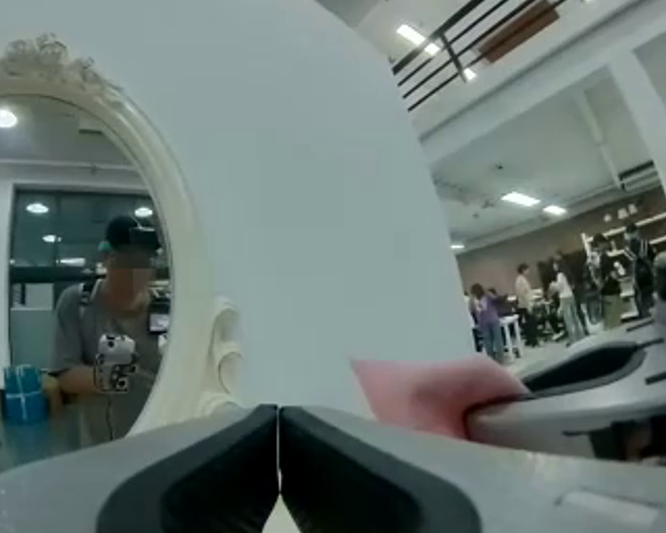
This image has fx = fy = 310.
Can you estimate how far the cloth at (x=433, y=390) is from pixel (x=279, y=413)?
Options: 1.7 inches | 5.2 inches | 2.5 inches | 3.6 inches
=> 3.6 inches
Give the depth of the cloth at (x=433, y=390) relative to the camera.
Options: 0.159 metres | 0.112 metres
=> 0.159 metres
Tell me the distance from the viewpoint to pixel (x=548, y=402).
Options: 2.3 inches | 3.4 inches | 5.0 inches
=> 5.0 inches
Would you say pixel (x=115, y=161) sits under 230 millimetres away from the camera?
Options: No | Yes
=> No
